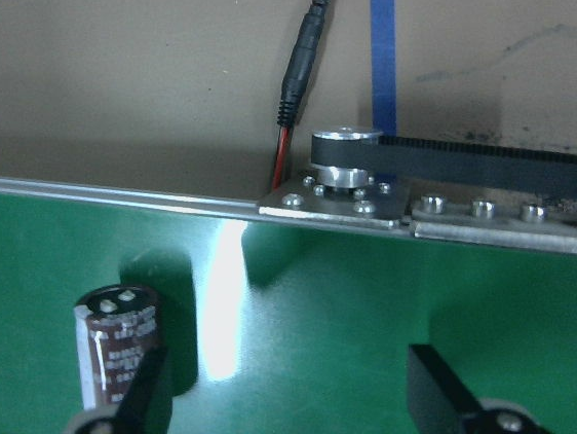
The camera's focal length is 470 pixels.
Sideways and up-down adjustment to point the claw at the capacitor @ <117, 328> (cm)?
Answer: left by 5.9 / up by 0.9
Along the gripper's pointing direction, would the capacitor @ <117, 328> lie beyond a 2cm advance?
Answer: nope
